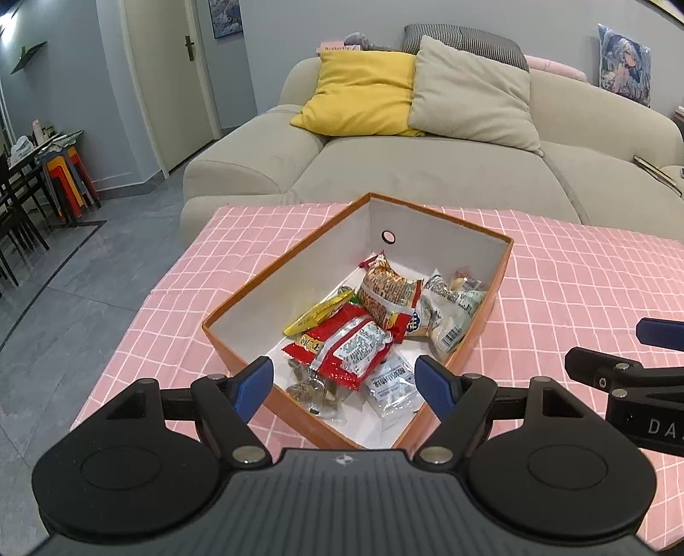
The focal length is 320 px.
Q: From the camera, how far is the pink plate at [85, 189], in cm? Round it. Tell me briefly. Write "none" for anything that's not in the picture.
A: none
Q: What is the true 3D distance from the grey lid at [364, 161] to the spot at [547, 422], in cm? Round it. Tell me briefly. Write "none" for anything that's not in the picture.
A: none
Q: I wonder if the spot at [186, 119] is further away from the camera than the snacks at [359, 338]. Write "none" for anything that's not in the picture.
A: Yep.
